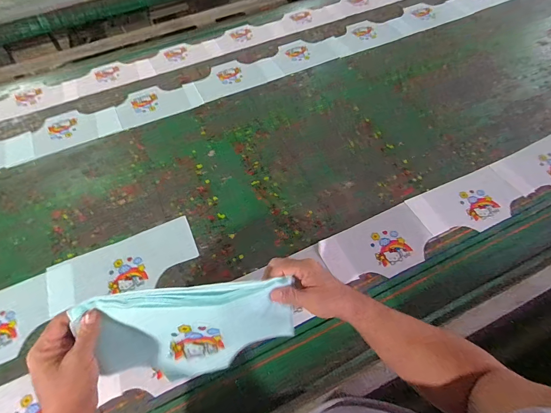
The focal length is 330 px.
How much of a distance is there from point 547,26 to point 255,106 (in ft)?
3.579

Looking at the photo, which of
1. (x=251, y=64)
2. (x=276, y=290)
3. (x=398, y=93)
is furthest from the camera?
(x=251, y=64)

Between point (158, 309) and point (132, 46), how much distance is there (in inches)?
45.32

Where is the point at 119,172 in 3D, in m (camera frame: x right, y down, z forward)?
(-0.398, -0.088, 0.834)

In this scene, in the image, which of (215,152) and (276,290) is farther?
(215,152)

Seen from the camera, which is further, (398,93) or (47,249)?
(398,93)

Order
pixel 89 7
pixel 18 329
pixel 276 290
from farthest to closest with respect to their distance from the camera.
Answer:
pixel 89 7, pixel 18 329, pixel 276 290

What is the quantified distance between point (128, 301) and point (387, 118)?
789 mm

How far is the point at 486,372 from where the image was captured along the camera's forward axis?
0.436 metres

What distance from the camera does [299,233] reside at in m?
0.723

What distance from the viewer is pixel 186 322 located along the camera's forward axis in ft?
1.543

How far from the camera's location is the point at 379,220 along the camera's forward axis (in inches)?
29.13

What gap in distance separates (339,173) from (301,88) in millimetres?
335

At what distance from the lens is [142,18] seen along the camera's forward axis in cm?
178.5

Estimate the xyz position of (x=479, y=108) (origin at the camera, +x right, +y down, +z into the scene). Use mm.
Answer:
(553, -265, 885)

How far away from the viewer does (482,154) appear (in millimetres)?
825

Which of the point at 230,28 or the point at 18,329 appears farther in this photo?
the point at 230,28

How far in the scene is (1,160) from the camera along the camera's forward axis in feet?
2.861

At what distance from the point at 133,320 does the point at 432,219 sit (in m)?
0.632

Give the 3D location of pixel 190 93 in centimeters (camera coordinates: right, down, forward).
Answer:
(-25.9, -34.3, 99.2)

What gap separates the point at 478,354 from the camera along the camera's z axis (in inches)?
17.89

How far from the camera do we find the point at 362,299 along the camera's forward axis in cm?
50.2

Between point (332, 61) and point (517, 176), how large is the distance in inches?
24.81
